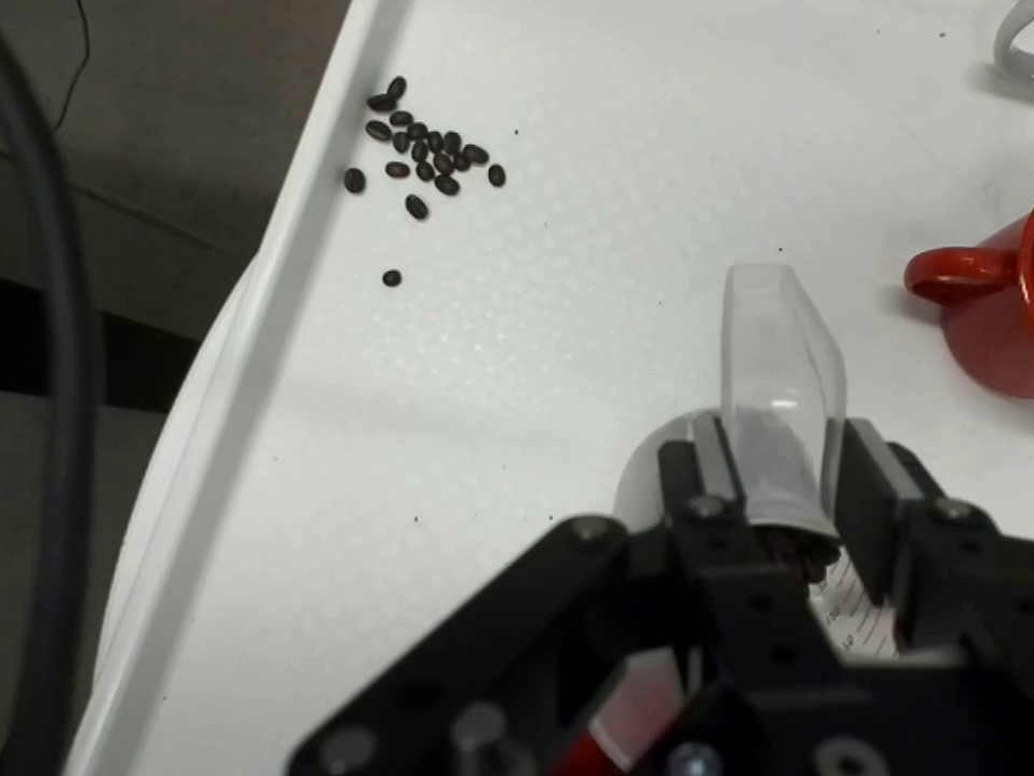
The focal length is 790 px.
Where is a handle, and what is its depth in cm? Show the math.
Position in the image: (955, 276)
Endpoints: (904, 277), (1016, 277)
Span in the image = 1016 - 904 = 112 px
True span ≈ 4.6 cm
Depth = focal length · true span / span in the image = 790 · 4.6 / 112 = 32.4 cm
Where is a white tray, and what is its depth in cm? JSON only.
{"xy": [796, 130], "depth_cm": 38.8}
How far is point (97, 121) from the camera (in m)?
1.143
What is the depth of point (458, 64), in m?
0.387
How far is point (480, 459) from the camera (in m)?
0.367
